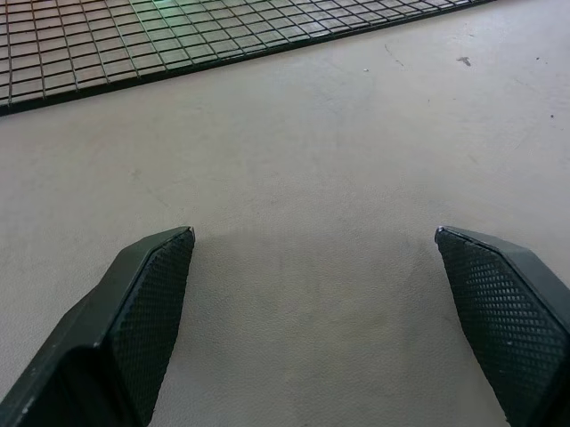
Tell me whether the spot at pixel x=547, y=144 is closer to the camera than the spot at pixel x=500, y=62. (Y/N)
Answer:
Y
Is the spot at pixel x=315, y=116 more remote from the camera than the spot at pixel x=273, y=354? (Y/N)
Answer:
Y
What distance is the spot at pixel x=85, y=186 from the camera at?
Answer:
That's 117 mm.
